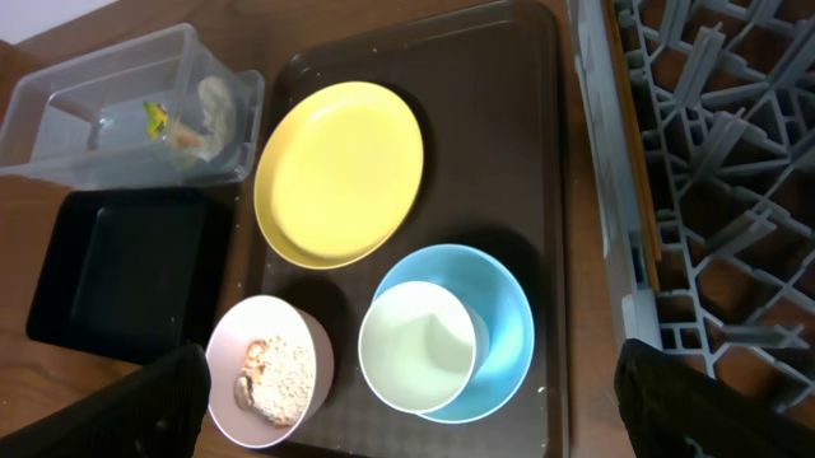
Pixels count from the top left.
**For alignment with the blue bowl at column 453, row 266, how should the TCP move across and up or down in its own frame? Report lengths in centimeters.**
3.7 centimeters right / 8.8 centimeters down

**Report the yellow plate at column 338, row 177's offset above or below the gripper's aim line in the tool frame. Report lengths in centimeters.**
5.3 centimeters down

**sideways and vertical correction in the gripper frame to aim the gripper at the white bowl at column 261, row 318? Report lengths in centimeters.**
13.0 centimeters left / 15.9 centimeters down

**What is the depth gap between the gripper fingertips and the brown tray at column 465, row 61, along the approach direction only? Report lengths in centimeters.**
roughly 33.8 centimeters

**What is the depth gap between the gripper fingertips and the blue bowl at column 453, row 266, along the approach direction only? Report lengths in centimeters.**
roughly 20.4 centimeters

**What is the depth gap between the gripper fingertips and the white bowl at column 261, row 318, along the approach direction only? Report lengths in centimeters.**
roughly 23.3 centimeters

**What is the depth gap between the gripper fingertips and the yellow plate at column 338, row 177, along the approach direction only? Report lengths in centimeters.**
roughly 31.7 centimeters

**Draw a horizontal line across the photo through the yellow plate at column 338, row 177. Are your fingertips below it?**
yes

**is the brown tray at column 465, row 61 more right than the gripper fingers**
yes

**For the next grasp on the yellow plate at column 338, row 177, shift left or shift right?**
left

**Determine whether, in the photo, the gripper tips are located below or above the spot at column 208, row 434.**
above

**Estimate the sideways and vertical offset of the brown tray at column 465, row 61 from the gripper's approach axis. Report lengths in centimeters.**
5.5 centimeters right / 5.2 centimeters up

